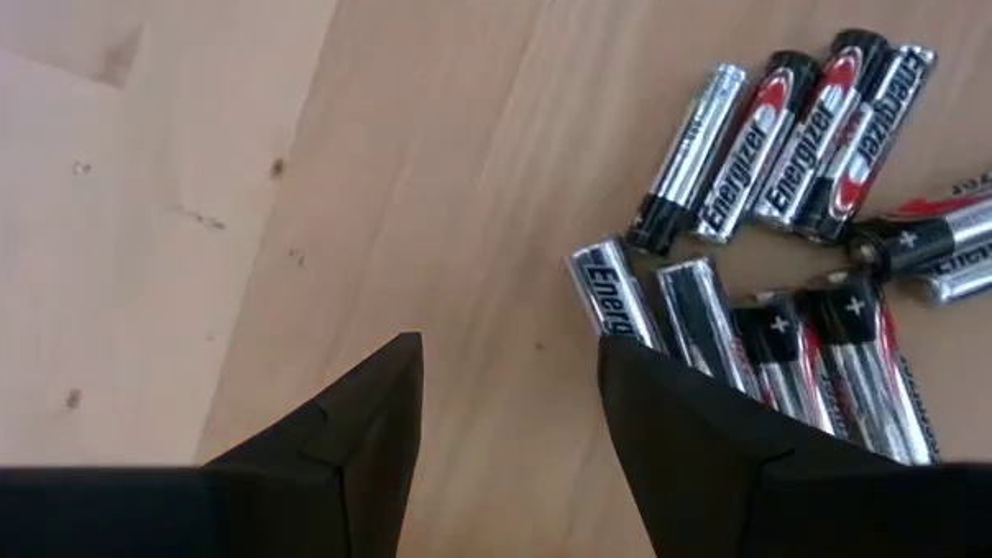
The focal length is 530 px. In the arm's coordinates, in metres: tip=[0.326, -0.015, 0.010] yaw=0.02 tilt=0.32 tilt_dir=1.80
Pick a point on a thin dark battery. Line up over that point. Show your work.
Thin dark battery: at (848, 173)
Going straight down, the gripper lands at: (518, 345)
Offset right in the image ≈ 0.068 m
Offset up in the image ≈ 0.039 m
Image right, in the arm's axes = (cos(yaw), sin(yaw)) = (cos(0.02), sin(0.02)) = (1.000, 0.020)
Image up, in the arm's axes = (-sin(yaw), cos(yaw)) = (-0.020, 1.000)
Move = offset right × image right + offset up × image up = 0.068 × (1.000, 0.020) + 0.039 × (-0.020, 1.000) = (0.067, 0.040) m
New position = tip + move = (0.326, -0.015) + (0.067, 0.040) = (0.393, 0.025) m
Length of the move = √(0.067² + 0.040²) = 0.078 m
Lined up to begin with (within 0.02 m)? 0.078 ≥ 0.02, so no
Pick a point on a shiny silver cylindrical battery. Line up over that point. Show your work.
Shiny silver cylindrical battery: at (690, 284)
Going straight down, the gripper lands at: (518, 345)
Offset right in the image ≈ 0.035 m
Offset up in the image ≈ 0.015 m
Image right, in the arm's axes = (cos(yaw), sin(yaw)) = (cos(0.02), sin(0.02)) = (1.000, 0.020)
Image up, in the arm's axes = (-sin(yaw), cos(yaw)) = (-0.020, 1.000)
Move = offset right × image right + offset up × image up = 0.035 × (1.000, 0.020) + 0.015 × (-0.020, 1.000) = (0.035, 0.016) m
New position = tip + move = (0.326, -0.015) + (0.035, 0.016) = (0.361, 0.001) m
Length of the move = √(0.035² + 0.016²) = 0.038 m
Lined up to begin with (within 0.02 m)? 0.038 ≥ 0.02, so no
